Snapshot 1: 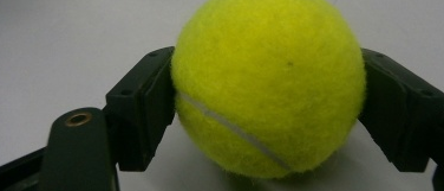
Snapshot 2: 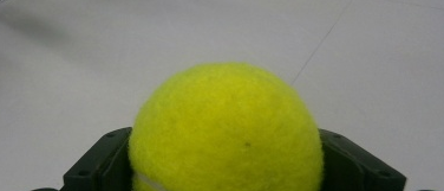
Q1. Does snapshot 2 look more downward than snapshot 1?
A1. no

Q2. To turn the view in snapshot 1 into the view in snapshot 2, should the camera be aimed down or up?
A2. up

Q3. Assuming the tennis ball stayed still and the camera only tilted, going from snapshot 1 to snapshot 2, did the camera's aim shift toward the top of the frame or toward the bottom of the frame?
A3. toward the top of the frame

